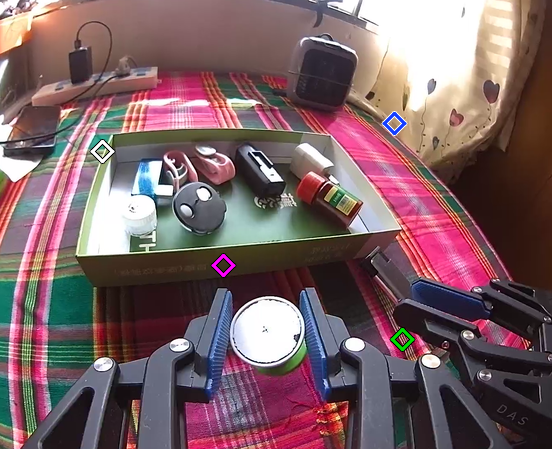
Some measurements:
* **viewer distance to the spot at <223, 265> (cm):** 16.0
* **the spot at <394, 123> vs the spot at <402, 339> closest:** spot at <402, 339>
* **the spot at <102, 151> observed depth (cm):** 23.2
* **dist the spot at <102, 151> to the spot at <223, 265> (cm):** 20.6
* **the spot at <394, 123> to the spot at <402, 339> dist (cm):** 59.0
